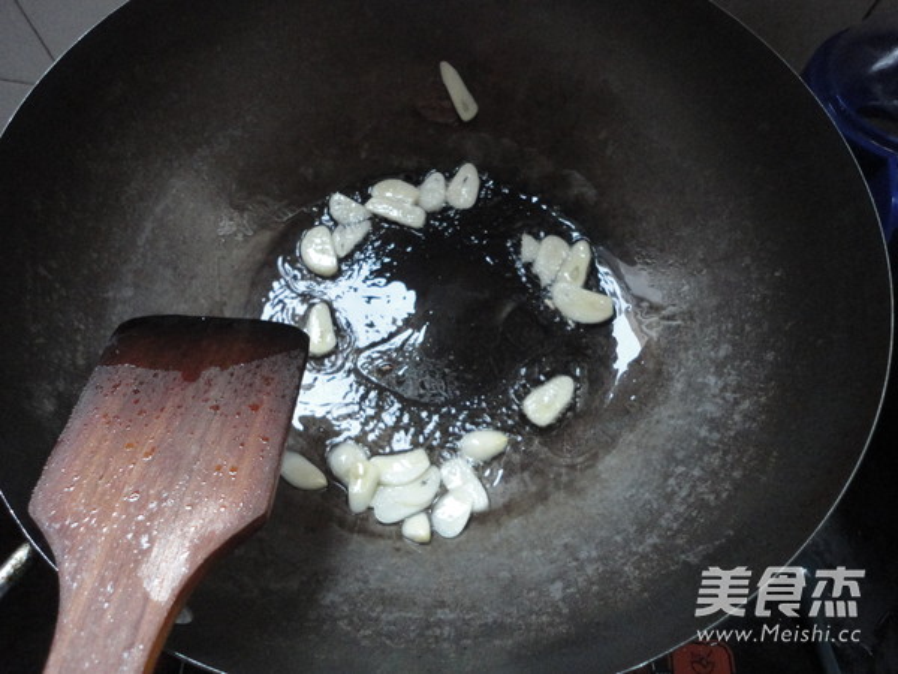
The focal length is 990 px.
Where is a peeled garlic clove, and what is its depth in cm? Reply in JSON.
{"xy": [406, 498], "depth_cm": 37.8}
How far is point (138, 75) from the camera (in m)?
0.363
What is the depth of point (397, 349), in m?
0.400
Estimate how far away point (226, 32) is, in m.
0.372
